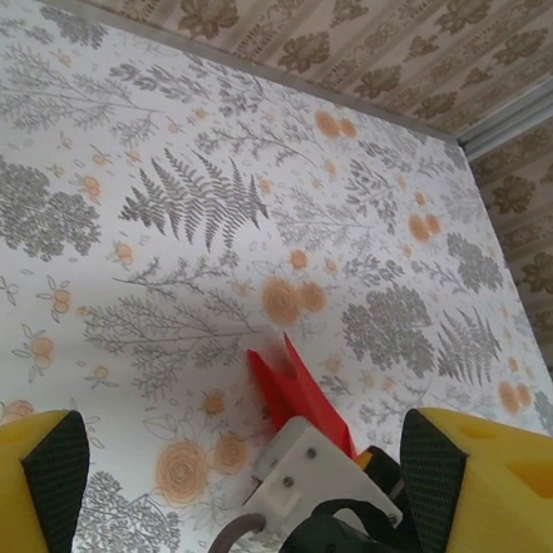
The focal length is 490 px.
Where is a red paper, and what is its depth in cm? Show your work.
Location: (294, 393)
Edges: (273, 423), (320, 391)
Size in the image = sqrt((320 - 273)**2 + (423 - 391)**2) = 57 px
True size ~ 4.9 cm
Distance = focal length * true size / size in the image = 490 * 4.9 / 57 = 42.1 cm
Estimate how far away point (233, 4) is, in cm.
51.2
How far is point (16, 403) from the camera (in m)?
0.293
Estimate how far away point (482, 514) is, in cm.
6.4
